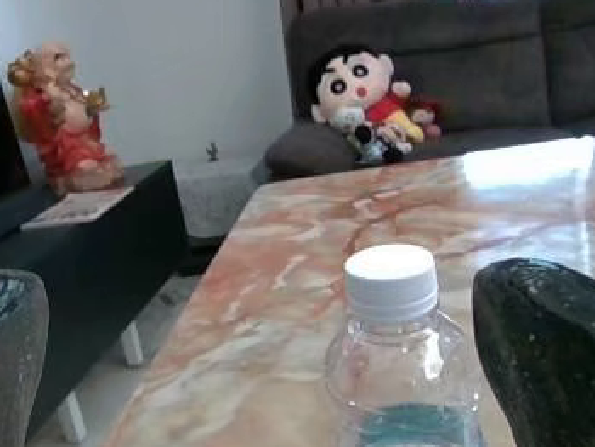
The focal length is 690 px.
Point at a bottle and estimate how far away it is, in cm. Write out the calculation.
Location: (400, 361)
Edge pixels: (338, 445), (478, 426)
Size in pixels = sqrt((478 - 338)**2 + (445 - 426)**2) = 141 px
Real size ~ 4.5 cm
Distance from the camera = focal length * real size / size in pixels = 690 * 4.5 / 141 = 22.0 cm
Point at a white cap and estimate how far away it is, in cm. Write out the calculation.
Location: (393, 288)
Edge pixels: (345, 282), (436, 282)
Size in pixels = 436 - 345 = 91 px
Real size ~ 2.7 cm
Distance from the camera = focal length * real size / size in pixels = 690 * 2.7 / 91 = 20.5 cm
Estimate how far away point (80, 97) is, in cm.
186.3
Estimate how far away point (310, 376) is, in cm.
42.0
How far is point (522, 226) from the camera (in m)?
0.577
